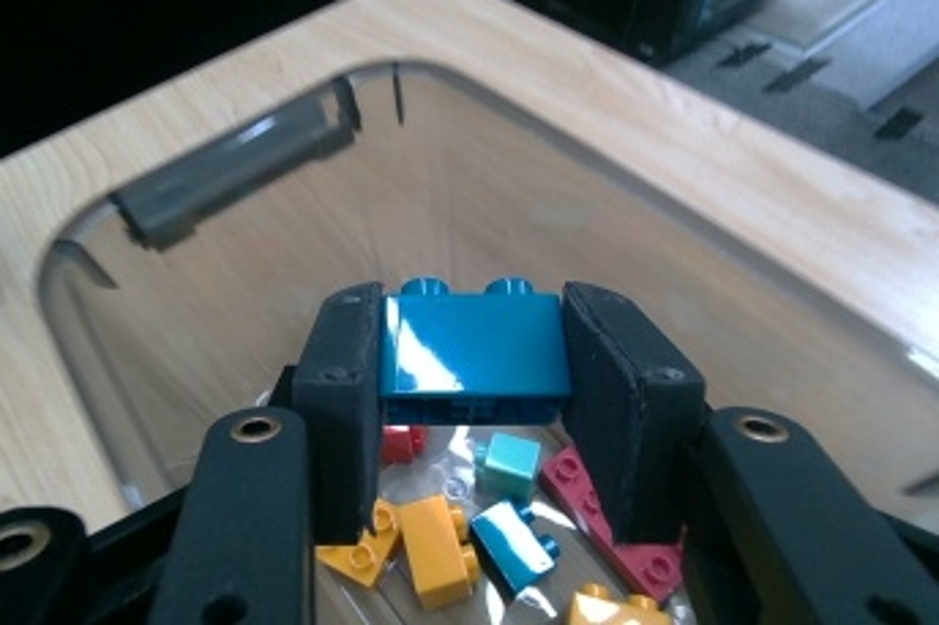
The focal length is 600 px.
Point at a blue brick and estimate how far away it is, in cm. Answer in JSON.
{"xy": [473, 353], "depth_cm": 9.6}
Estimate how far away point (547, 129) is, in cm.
20.5
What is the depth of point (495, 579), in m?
0.232
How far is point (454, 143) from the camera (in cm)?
23.9
